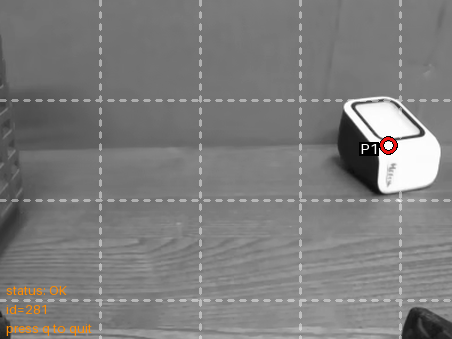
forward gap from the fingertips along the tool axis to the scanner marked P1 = 14 inches
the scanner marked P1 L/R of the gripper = Right
